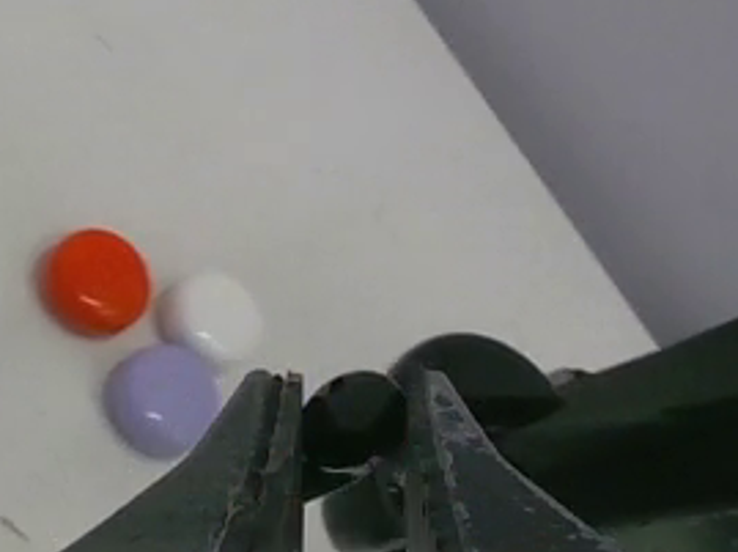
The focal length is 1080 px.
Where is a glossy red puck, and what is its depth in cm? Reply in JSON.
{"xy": [94, 278], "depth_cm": 46.9}
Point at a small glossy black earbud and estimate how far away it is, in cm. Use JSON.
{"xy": [355, 407], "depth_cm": 13.9}
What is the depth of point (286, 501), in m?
0.10
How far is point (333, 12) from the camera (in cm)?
71.1
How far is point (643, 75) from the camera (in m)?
0.76
